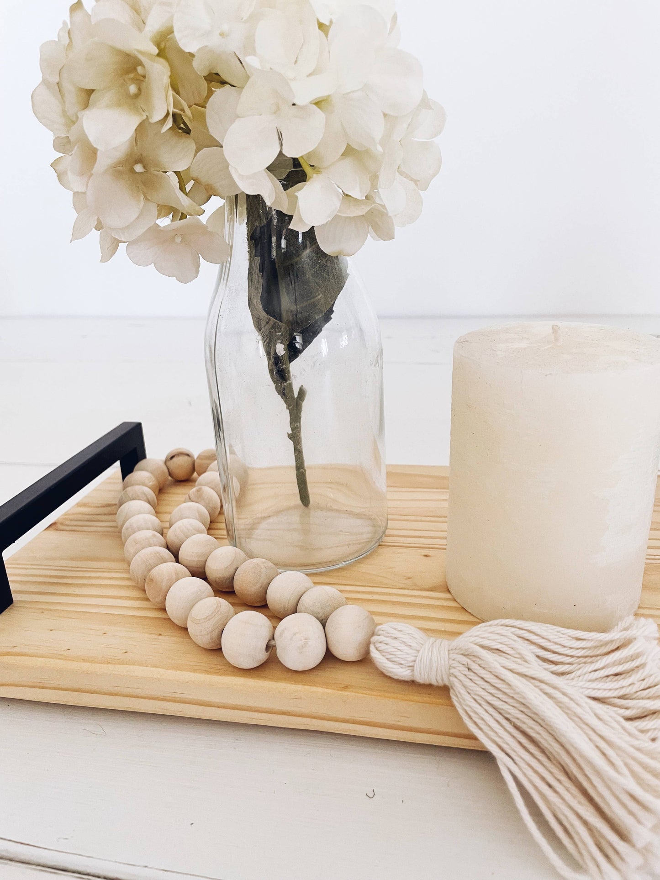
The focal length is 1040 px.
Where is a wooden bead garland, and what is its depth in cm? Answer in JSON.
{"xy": [228, 576], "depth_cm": 40.0}
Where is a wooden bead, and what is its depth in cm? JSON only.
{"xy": [349, 632], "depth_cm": 35.8}
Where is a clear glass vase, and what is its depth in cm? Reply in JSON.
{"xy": [296, 396], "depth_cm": 41.1}
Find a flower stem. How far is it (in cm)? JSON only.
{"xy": [296, 429], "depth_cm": 41.5}
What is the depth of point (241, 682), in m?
0.35
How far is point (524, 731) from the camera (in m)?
0.32
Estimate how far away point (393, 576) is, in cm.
41.5
